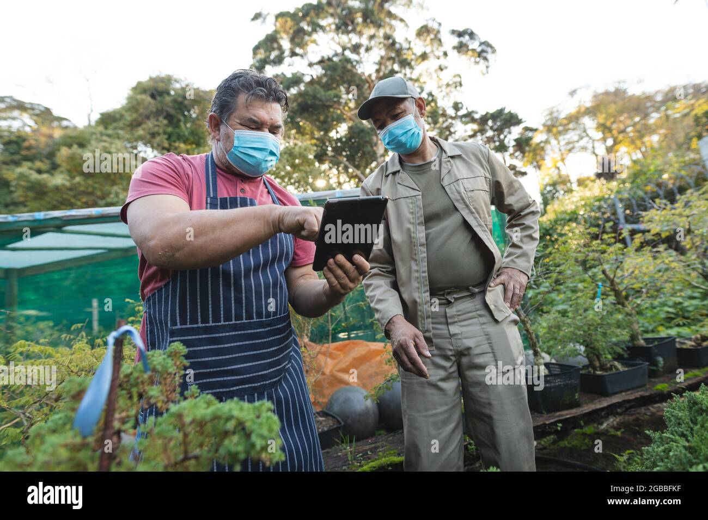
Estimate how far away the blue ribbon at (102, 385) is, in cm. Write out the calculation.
Endpoints: (132, 326), (85, 437)
Real size ≈ 18.0 cm
Size in pixels = √((132 - 85)² + (437 - 326)²) = 121 px
Focal length ≈ 420 px
Distance = focal length × real size / size in pixels = 420 × 18.0 / 121 = 62.5 cm
